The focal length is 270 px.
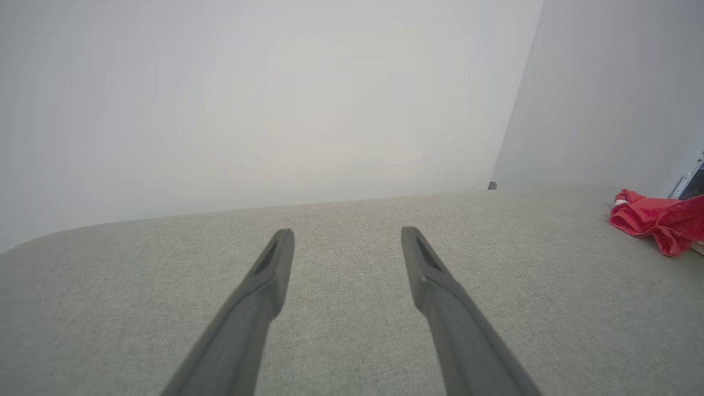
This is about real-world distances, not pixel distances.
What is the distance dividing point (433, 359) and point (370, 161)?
483 mm

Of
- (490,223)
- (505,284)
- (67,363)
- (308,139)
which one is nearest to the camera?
(67,363)

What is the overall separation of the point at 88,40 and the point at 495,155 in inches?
33.87

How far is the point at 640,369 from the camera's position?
190mm

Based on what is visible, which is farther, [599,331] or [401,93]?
[401,93]

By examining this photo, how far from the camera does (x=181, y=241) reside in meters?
0.32

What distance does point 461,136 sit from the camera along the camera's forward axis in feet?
2.12

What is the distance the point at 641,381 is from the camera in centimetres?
18.3

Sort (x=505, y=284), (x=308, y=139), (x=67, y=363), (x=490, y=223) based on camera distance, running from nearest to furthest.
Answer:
(x=67, y=363) < (x=505, y=284) < (x=490, y=223) < (x=308, y=139)

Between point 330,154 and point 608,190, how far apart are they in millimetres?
540

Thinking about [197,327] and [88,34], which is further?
[88,34]

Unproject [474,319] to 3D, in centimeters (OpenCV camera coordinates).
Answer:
(3.0, 2.7, 6.6)

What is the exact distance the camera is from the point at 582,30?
1.768 ft

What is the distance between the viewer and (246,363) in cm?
6.2

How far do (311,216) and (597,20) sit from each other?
70.7 centimetres

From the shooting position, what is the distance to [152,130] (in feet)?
1.59

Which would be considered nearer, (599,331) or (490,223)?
(599,331)

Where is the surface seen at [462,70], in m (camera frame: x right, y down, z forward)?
(0.238, -0.302, 0.571)

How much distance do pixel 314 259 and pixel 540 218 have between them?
0.32m

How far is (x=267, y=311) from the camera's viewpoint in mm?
75

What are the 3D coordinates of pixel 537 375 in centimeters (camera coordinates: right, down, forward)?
(13.3, 12.0, 18.7)

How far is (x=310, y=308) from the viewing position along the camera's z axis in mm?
230

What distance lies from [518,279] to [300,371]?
22.2cm
